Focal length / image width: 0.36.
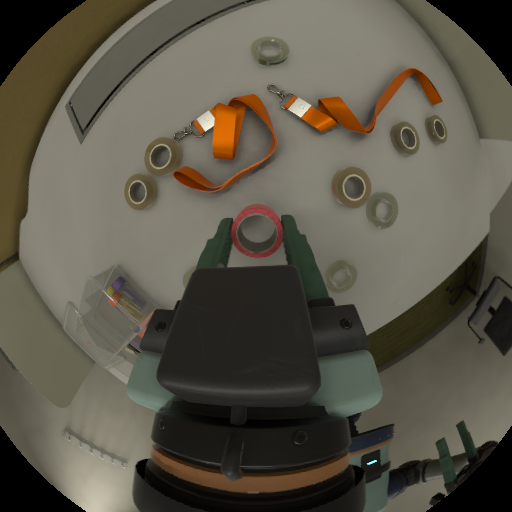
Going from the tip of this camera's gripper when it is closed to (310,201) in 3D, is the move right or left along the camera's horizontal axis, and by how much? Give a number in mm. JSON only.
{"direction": "right", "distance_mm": 58}

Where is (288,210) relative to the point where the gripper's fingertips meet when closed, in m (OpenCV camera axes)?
(0.034, -0.020, 0.027)

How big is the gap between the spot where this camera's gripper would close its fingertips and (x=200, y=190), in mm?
66

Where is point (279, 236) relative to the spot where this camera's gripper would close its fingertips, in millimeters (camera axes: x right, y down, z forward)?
(18, 13, -16)

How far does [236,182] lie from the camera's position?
183 millimetres

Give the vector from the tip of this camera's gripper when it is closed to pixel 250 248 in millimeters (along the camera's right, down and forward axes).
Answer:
(-6, 22, -5)

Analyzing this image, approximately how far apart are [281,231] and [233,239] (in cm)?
4.0

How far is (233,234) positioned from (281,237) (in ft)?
0.129

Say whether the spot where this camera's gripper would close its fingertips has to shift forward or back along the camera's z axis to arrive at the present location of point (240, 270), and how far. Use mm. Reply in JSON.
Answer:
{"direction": "back", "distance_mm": 116}

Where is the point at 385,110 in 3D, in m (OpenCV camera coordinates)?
(0.154, -0.173, 0.132)

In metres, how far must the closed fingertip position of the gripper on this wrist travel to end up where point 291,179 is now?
0.064

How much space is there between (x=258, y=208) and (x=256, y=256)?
0.135 feet

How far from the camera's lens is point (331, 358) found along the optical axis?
0.046 m

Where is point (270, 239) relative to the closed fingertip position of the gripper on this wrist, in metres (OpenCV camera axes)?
(0.012, 0.014, 0.003)

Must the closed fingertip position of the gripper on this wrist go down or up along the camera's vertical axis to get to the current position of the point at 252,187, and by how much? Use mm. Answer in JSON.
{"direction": "up", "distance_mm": 43}

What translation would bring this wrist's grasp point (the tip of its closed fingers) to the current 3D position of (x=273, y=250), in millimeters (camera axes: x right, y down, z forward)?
(13, 24, -11)

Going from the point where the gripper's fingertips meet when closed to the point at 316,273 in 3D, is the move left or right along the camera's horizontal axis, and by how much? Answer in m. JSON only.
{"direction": "right", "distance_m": 0.031}

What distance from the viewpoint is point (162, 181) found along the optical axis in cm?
18.2

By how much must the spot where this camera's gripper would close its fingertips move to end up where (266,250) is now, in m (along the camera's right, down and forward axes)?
(0.008, 0.024, -0.011)

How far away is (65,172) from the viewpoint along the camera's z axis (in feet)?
0.545
